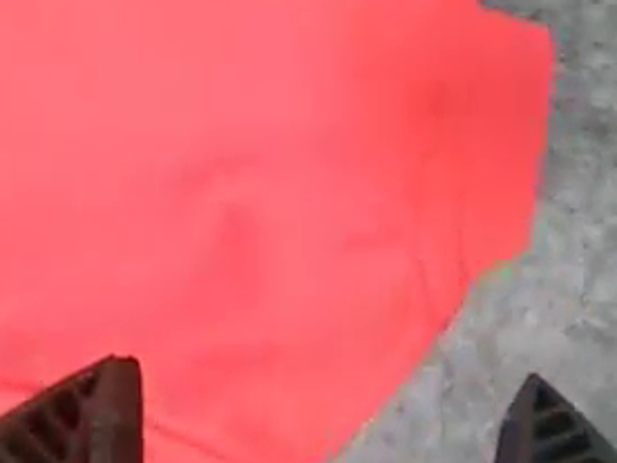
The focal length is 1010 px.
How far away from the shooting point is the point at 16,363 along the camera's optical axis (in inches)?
8.77

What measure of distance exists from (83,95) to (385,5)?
6.6 centimetres

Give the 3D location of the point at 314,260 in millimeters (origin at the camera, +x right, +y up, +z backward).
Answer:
(1, -6, -219)

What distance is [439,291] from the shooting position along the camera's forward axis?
0.218 metres

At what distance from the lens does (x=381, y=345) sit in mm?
221

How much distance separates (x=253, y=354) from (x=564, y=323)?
0.260 feet

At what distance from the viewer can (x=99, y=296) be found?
0.220 m

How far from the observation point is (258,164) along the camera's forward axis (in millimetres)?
215

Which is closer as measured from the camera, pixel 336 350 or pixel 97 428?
pixel 97 428

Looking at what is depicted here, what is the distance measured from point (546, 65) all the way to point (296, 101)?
51 mm

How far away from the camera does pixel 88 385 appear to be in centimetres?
12.6

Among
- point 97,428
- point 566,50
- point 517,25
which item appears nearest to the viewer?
point 97,428

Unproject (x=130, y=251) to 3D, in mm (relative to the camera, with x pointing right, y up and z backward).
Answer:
(-39, -4, -219)

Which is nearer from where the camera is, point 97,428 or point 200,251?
point 97,428

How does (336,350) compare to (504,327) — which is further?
(504,327)

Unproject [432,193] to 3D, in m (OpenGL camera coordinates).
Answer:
(0.026, 0.008, -0.214)

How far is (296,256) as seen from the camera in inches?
8.60

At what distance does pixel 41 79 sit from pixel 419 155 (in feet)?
0.268

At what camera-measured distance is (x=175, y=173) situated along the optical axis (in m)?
0.216

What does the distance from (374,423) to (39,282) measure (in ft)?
0.297

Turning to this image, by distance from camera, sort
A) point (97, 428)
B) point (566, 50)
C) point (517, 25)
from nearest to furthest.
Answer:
point (97, 428) < point (517, 25) < point (566, 50)

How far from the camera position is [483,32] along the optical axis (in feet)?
0.677

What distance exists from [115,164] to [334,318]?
0.191 ft
